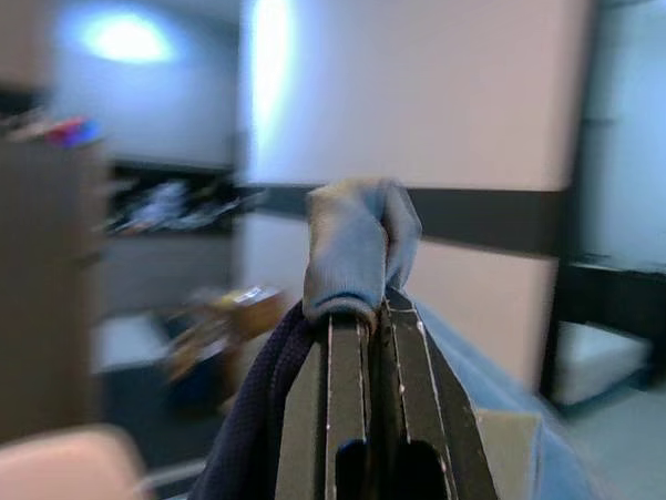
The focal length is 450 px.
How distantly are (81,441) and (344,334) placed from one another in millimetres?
1013

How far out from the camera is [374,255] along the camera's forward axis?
0.103m

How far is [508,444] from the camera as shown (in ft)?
0.289

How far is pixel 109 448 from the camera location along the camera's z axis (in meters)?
0.881

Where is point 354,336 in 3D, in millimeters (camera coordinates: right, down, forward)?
(4, 17, 87)

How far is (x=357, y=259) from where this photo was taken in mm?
101

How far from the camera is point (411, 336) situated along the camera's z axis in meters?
0.085

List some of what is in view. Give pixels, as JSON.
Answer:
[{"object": "light blue garment", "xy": [355, 244]}]

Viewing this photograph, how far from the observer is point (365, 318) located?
92 mm

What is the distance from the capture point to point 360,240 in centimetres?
10.5

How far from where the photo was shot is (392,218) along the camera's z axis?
0.415 ft

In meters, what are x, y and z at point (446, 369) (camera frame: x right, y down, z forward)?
(0.020, 0.021, 0.078)
